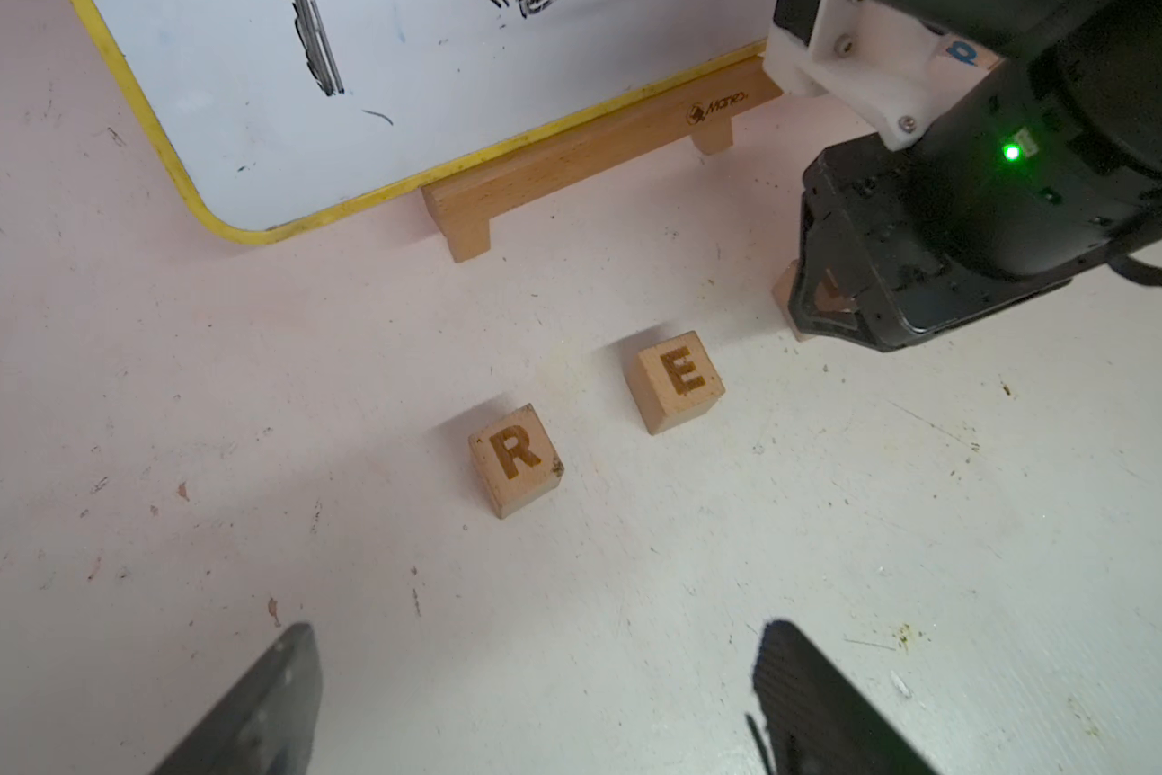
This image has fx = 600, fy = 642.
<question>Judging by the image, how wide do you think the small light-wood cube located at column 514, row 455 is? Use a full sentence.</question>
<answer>The physical width of the small light-wood cube located at column 514, row 455 comes out to 3.0 cm.</answer>
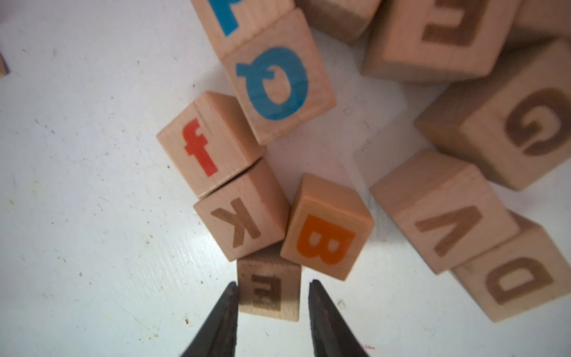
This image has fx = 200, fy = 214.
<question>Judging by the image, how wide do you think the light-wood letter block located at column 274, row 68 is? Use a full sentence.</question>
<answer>The physical width of the light-wood letter block located at column 274, row 68 comes out to 3.0 cm.</answer>
